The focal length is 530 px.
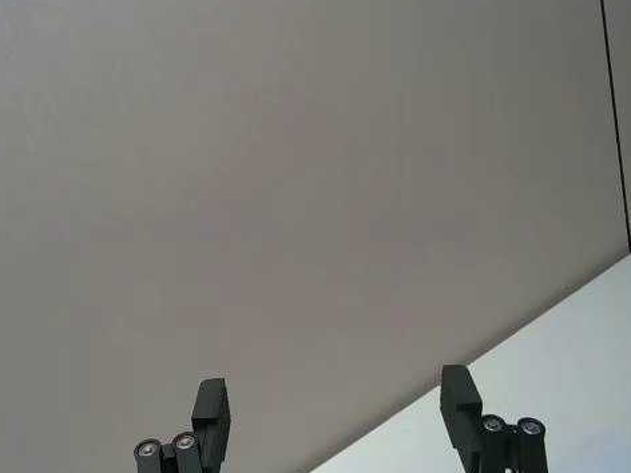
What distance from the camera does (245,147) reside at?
1.065 feet

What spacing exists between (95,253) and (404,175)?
224 mm

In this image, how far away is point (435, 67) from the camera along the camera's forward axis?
385mm

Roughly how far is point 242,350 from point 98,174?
0.154m

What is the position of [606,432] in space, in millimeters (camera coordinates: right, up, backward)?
(177, -119, -324)

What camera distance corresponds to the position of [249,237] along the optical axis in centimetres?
34.4

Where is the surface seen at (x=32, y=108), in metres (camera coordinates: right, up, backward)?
(-0.143, 0.064, -0.259)

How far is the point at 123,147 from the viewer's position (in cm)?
28.7

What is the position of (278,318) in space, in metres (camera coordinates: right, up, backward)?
(-0.026, -0.058, -0.373)

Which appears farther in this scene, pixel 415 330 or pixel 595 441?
pixel 415 330

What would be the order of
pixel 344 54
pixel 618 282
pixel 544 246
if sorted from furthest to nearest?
pixel 544 246 > pixel 618 282 > pixel 344 54

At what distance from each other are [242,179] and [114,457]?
0.195 m

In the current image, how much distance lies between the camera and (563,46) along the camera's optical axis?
0.453 m

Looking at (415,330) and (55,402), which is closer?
(55,402)

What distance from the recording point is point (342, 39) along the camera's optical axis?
1.112ft

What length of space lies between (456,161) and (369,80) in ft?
0.357

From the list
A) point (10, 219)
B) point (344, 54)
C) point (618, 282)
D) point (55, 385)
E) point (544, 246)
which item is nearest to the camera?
point (10, 219)

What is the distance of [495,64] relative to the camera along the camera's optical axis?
416 mm

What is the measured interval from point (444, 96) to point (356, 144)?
8.6 cm

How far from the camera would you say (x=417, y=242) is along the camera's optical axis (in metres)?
0.423

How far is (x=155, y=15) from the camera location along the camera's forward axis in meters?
0.277

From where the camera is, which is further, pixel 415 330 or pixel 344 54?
pixel 415 330

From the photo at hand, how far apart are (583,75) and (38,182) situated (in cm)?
45.7
